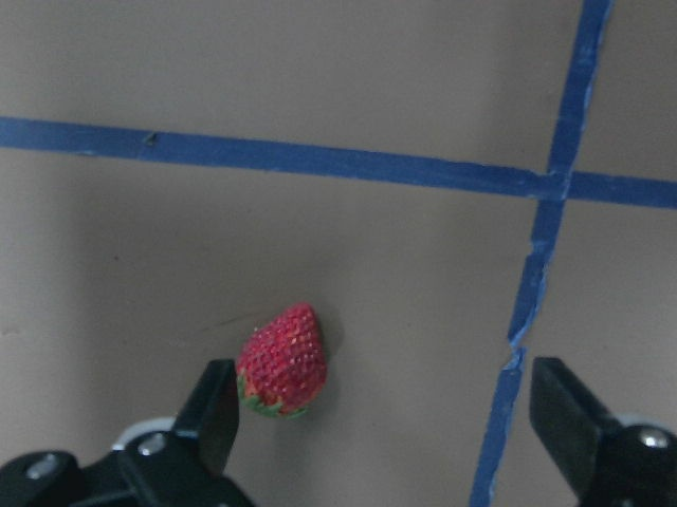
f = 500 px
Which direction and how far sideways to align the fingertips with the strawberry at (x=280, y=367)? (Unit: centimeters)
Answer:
left: 3.4
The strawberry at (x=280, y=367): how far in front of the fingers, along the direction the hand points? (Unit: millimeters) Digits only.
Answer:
8
